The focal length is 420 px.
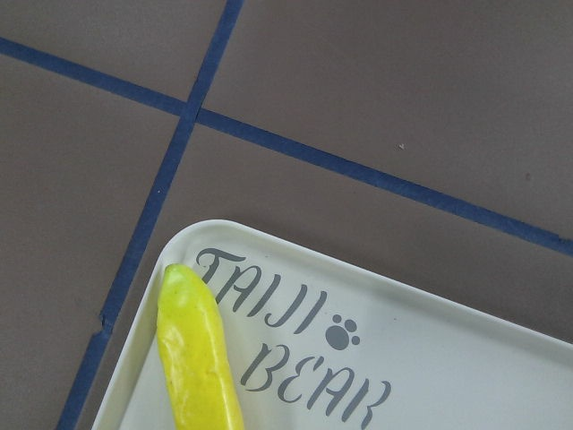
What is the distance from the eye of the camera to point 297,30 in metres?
0.259

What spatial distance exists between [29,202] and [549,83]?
32.4 centimetres

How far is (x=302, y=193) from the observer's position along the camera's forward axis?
0.814 ft

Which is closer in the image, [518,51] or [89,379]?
[89,379]

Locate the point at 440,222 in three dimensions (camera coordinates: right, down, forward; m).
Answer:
(0.091, 0.003, 0.247)

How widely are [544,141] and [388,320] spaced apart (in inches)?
5.74

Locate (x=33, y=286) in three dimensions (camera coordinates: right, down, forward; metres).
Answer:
(-0.147, 0.040, 0.241)

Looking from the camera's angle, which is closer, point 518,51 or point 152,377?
point 152,377

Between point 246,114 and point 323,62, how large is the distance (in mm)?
58

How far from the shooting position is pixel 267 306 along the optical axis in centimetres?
23.9

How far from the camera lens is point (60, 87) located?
0.832 ft

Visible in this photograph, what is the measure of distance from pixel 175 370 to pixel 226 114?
14.7 cm

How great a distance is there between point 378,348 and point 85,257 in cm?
17.7

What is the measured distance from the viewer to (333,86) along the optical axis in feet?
0.838

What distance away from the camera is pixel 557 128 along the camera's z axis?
0.835ft

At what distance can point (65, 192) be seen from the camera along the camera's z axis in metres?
0.247

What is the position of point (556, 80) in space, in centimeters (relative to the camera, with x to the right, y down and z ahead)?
(16.8, -8.5, 25.8)

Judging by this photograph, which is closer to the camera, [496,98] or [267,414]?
[267,414]

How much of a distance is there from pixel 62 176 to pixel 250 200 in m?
0.113

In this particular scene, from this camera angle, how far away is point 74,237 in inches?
9.60

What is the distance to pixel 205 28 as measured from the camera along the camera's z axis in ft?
0.849
